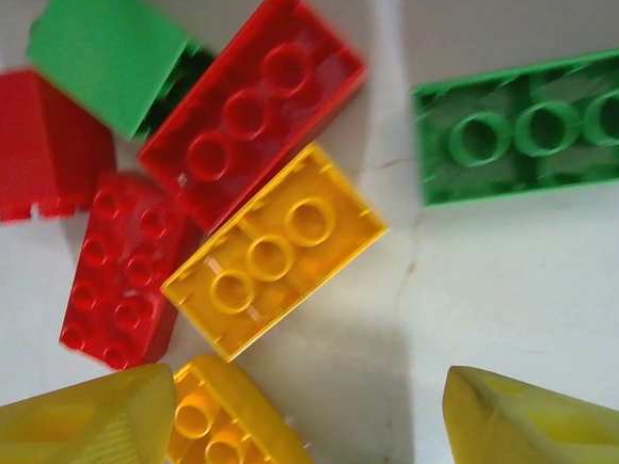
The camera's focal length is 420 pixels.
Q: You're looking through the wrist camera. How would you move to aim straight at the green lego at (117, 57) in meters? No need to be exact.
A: 0.05 m to the left, 0.07 m up
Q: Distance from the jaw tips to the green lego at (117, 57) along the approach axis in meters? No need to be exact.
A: roughly 0.05 m
